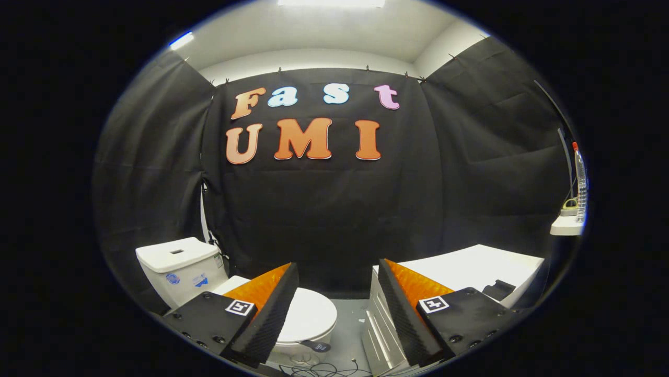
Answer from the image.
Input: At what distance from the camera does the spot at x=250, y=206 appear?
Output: About 44.2in.
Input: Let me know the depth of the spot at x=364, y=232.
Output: About 45.7in.
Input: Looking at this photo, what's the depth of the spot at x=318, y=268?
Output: About 46.5in.
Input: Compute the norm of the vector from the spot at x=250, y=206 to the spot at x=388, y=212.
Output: About 39.2in.
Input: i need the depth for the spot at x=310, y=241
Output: About 45.4in.
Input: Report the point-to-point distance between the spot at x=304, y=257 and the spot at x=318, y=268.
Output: About 5.6in.
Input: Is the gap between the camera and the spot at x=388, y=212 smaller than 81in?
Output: Yes.
